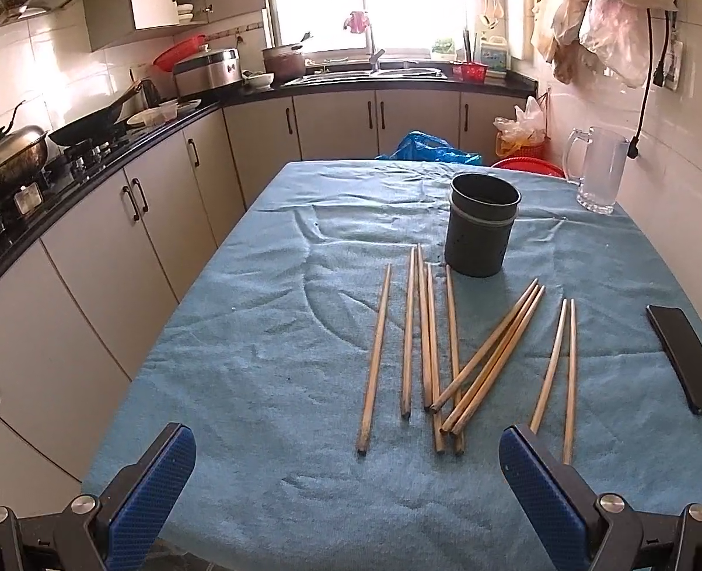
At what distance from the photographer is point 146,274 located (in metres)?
1.094

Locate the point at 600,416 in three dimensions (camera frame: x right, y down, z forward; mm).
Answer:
(226, 111, 250)

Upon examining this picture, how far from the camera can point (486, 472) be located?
227 mm

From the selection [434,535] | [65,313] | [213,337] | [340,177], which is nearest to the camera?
[434,535]

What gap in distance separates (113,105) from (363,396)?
1.294 m

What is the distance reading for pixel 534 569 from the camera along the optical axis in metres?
0.160

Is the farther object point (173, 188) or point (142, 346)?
point (173, 188)

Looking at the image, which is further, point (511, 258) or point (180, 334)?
point (511, 258)

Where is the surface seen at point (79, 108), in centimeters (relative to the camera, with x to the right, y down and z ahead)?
(-121.7, -84.8, 113.1)

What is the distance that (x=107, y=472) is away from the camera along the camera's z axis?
0.760 ft

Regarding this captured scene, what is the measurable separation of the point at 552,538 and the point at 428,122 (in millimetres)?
1625

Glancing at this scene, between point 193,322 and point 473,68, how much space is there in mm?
1596

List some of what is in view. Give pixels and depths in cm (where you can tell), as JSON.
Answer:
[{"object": "dark round utensil holder", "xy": [480, 224], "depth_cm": 36.4}, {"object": "counter", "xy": [14, 236]}, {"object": "blue towel", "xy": [264, 354], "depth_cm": 33.5}]

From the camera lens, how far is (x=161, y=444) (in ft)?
0.288

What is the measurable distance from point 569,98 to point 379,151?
879 millimetres

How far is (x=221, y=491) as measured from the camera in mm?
226

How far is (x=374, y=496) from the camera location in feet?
0.721

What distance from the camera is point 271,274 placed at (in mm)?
434
